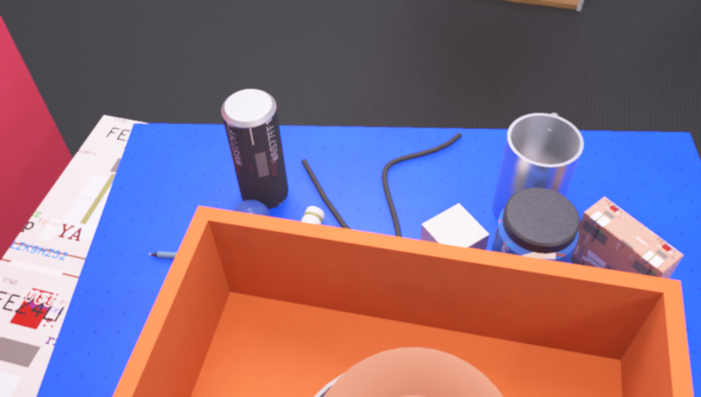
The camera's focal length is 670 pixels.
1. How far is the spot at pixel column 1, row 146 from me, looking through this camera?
32.0 inches.
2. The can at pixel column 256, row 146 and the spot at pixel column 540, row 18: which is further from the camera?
The spot at pixel column 540, row 18.
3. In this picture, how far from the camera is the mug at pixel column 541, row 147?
27.5 inches.
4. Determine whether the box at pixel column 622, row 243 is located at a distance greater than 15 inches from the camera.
Yes.
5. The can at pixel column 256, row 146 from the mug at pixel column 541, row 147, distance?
11.5 inches.
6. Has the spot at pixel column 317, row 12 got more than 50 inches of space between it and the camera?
Yes.
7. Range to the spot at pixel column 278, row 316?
25.6 inches.
